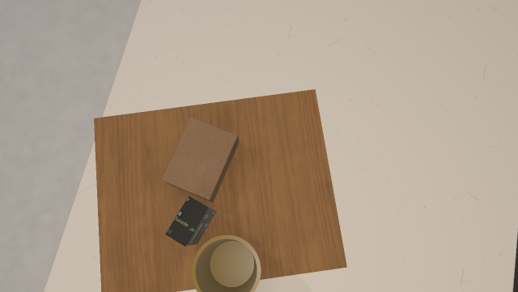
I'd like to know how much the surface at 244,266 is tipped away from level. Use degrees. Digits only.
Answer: 0
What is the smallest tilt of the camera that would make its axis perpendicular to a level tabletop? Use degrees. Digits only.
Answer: 13
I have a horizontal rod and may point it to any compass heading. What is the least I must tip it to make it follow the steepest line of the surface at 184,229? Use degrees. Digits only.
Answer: 0
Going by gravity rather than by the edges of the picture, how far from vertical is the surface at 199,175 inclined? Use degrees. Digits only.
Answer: 90
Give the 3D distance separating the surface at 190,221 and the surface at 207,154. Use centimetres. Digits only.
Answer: 10
